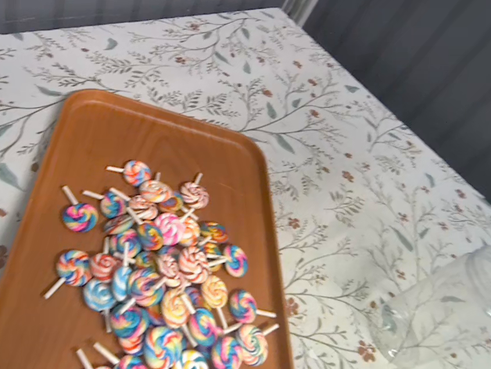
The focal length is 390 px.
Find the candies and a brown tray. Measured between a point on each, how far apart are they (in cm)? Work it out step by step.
Candies: at (160, 283), depth ≈ 29.1 cm
Brown tray: at (125, 126), depth ≈ 40.2 cm
Gap across the image ≈ 12.8 cm
Depth gap = 40.2 − 29.1 = 11.1 cm
Straight-line distance = √(gap across the image² + depth gap²) = √(12.8² + 11.1²) = 16.9 cm
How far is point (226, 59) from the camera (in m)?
0.56
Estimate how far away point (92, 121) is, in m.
0.39
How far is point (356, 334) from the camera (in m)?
0.36
